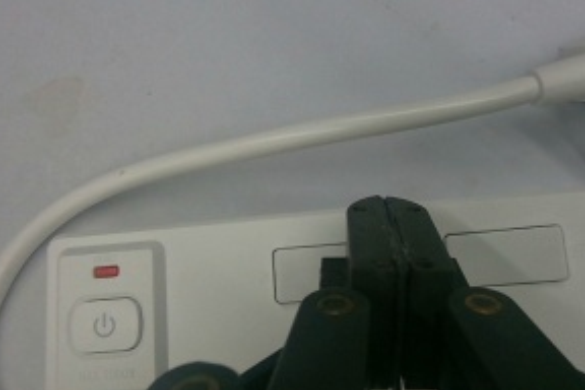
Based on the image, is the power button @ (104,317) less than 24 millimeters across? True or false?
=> True
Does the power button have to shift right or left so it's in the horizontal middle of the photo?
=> right
